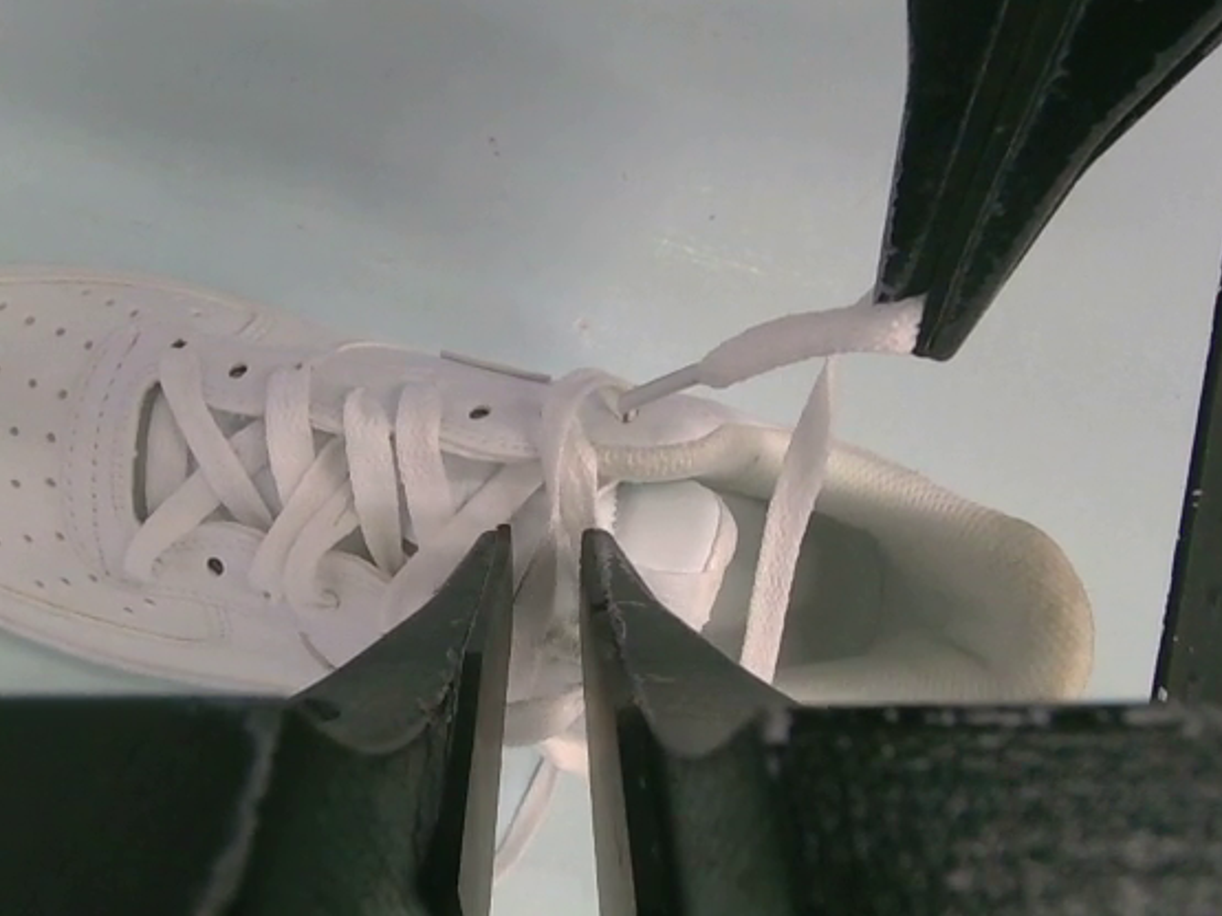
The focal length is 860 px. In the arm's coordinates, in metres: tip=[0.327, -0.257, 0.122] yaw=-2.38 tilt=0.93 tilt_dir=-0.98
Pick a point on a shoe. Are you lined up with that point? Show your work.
Shoe: pixel (153, 476)
Going straight down, the gripper lands at: (541, 552)
Error right in the image ≈ -0.072 m
Error up in the image ≈ 0.014 m
Image right, in the arm's axes = (cos(yaw), sin(yaw)) = (cos(-2.38), sin(-2.38)) = (-0.724, -0.690)
Image up, in the arm's axes = (-sin(yaw), cos(yaw)) = (0.690, -0.724)
Move = error right × image right + error up × image up = -0.072 × (-0.724, -0.690) + 0.014 × (0.690, -0.724) = (0.062, 0.040) m
New position = tip + move = (0.327, -0.257) + (0.062, 0.040) = (0.389, -0.217) m
Length of the move = √(0.062² + 0.040²) = 0.074 m
Lined up (within 0.02 m)? 0.074 ≥ 0.02, so no
